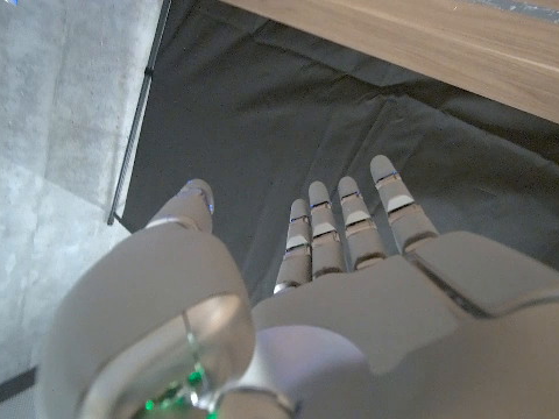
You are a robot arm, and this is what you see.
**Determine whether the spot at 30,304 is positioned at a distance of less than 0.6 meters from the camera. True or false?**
False

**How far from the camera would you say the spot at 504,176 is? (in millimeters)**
Roughly 480 millimeters

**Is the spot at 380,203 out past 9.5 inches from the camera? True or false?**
True

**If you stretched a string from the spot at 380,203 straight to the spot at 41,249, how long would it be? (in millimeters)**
Roughly 1178 millimeters

